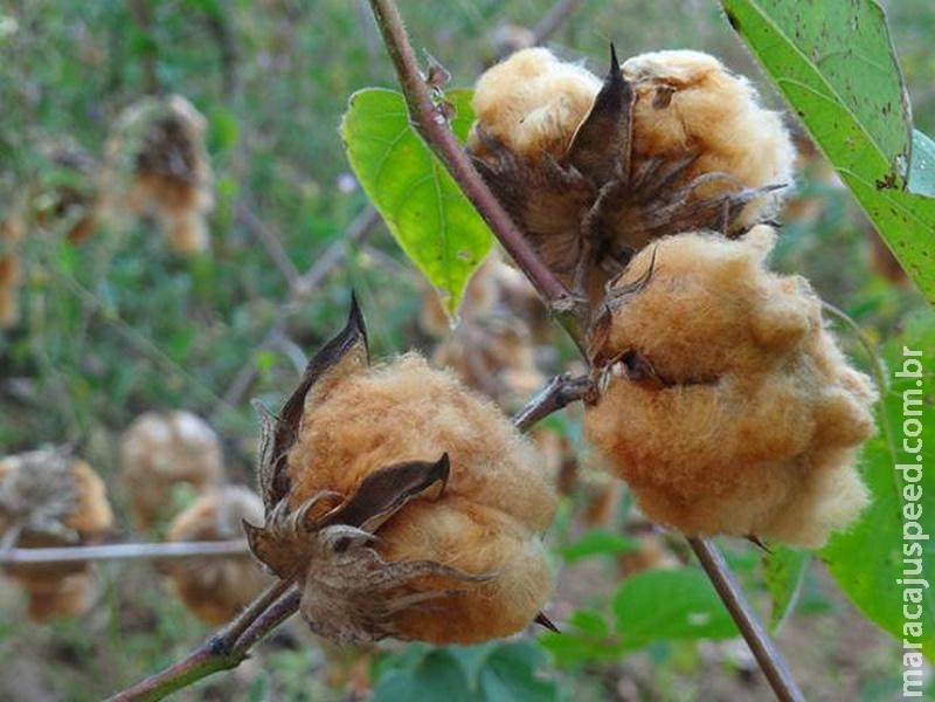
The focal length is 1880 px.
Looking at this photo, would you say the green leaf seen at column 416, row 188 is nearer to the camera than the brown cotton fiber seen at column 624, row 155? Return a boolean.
False
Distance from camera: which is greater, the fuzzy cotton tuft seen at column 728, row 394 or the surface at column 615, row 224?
The surface at column 615, row 224
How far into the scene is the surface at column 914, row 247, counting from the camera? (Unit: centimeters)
29.4 centimeters
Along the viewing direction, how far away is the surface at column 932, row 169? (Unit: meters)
0.299 meters
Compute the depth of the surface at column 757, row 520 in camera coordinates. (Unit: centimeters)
29.4 centimeters
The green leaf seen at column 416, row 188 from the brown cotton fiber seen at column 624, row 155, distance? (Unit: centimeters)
8.6 centimeters
